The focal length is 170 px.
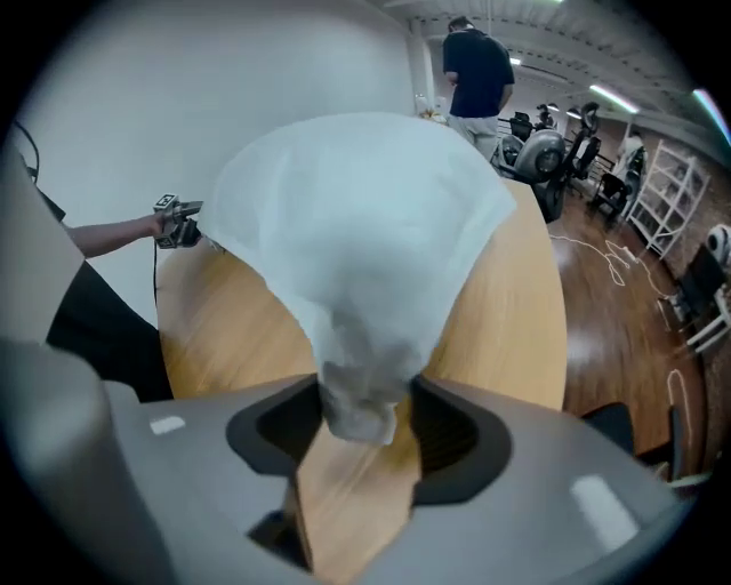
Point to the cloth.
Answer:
[353,217]

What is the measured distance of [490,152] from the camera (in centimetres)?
94.9
